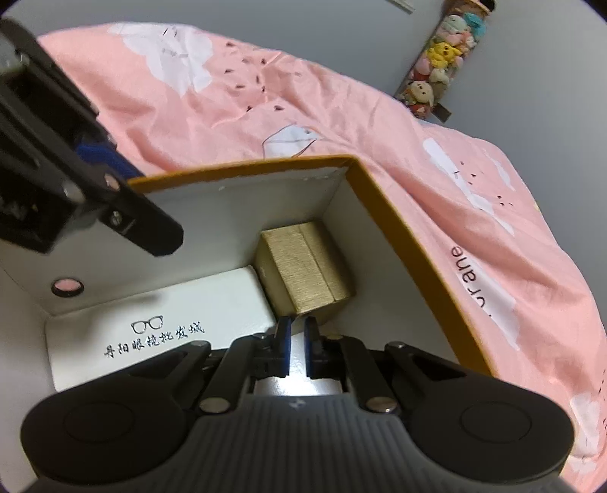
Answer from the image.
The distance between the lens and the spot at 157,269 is 16.1 cm.
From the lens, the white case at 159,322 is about 16.0 cm away.
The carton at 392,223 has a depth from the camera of 13.9 cm.
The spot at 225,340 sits 16.5 cm from the camera.
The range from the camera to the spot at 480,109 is 128.5 cm.
